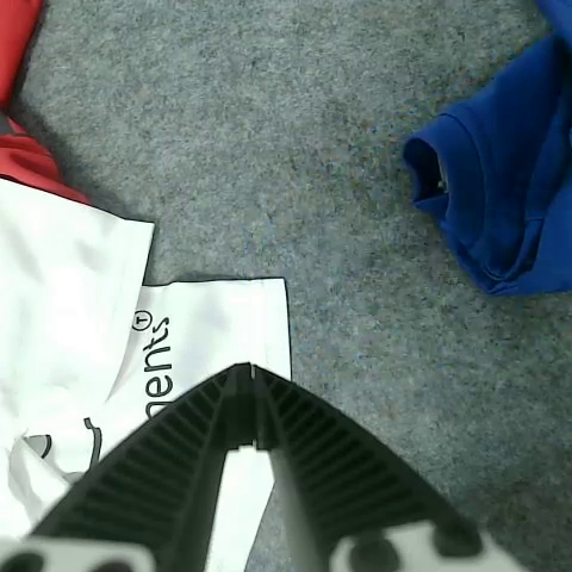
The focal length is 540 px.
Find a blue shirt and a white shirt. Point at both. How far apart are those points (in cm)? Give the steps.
Blue shirt: pixel (536, 203), depth ≈ 24.4 cm
White shirt: pixel (13, 323), depth ≈ 25.9 cm
Offset in the image plane ≈ 25.0 cm
Depth offset = 25.9 - 24.4 = 1.5 cm
Total distance = sqrt(offset in the image plane^2 + depth offset^2) = sqrt(25.0^2 + 1.5^2) = 25.0 cm
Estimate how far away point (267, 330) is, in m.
0.275
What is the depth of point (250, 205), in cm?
28.4
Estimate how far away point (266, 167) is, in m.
0.285
